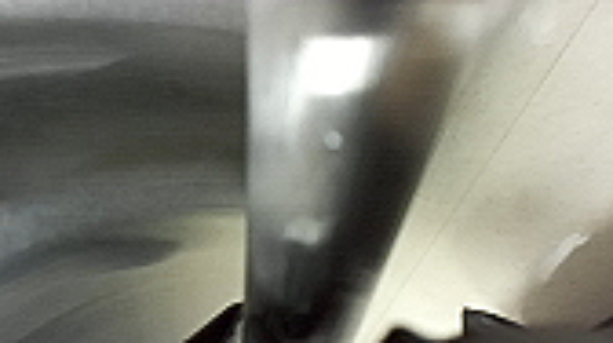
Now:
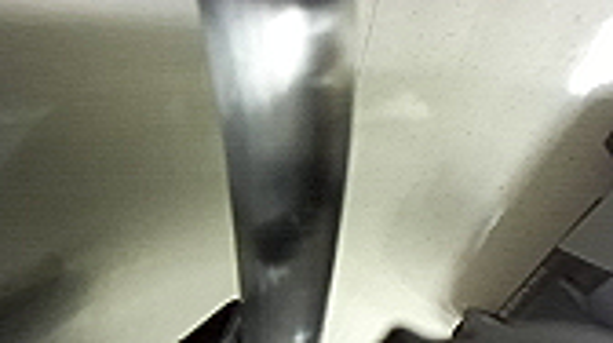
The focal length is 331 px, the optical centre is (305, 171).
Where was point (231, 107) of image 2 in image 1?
moved
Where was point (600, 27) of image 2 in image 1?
out of view
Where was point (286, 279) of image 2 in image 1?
moved
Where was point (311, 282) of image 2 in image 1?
on the gripper
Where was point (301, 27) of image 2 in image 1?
moved
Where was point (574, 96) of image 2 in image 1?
out of view
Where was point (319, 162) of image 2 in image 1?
on the gripper
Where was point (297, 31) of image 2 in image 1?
moved
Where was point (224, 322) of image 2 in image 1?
on the gripper
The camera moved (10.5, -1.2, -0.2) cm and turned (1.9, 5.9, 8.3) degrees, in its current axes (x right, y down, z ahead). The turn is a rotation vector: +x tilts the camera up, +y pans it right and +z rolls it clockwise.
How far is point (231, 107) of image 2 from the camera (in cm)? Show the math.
In image 1: it moved, so can't triangulate
Depth by eye: about 7.8 cm
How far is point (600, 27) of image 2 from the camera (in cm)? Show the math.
In image 1: out of view, so can't triangulate
Depth by eye: about 53.6 cm
